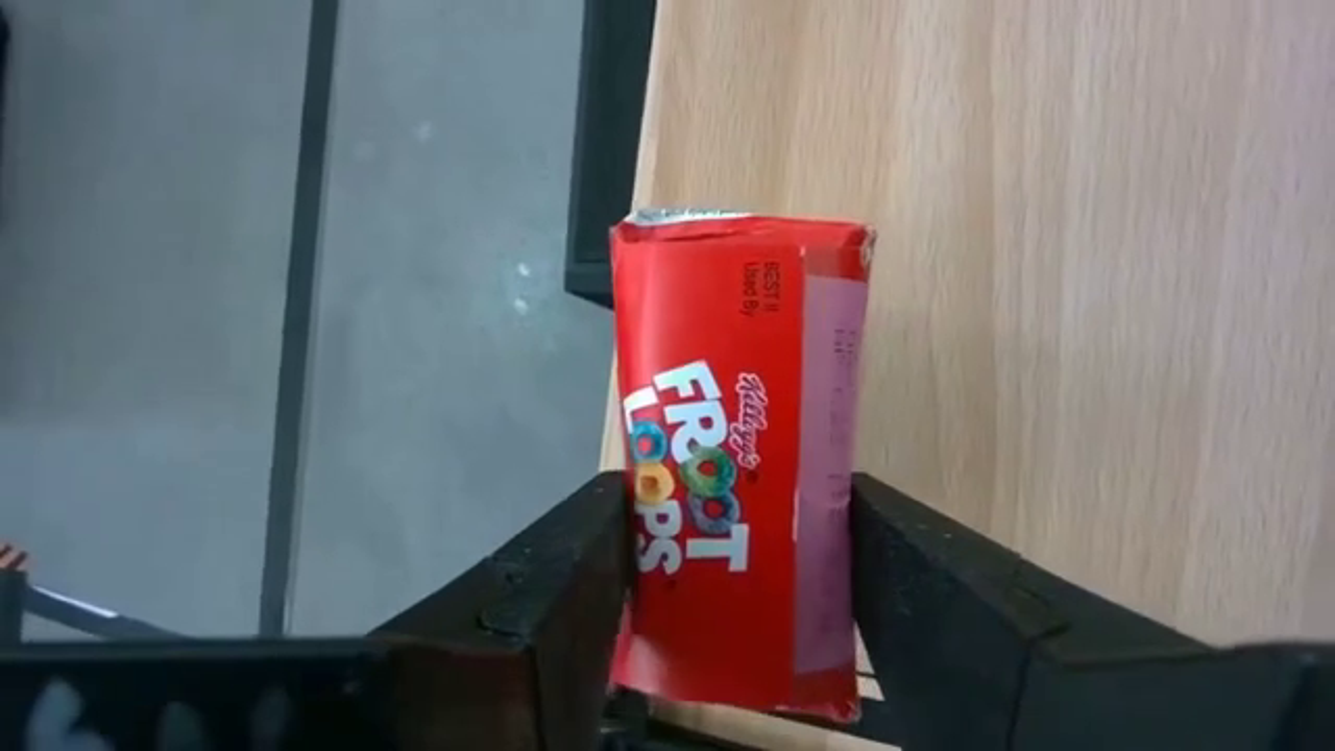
how wide the red cereal box is? Answer: To fit around the red cereal box, the fingers should spread 3.1 cm.
Let me know the depth of the red cereal box. Answer: The distance between the lens and the red cereal box is 9.4 cm.
how big is the red cereal box lengthwise Answer: The object referred to as the red cereal box is roughly 6.9 cm long.
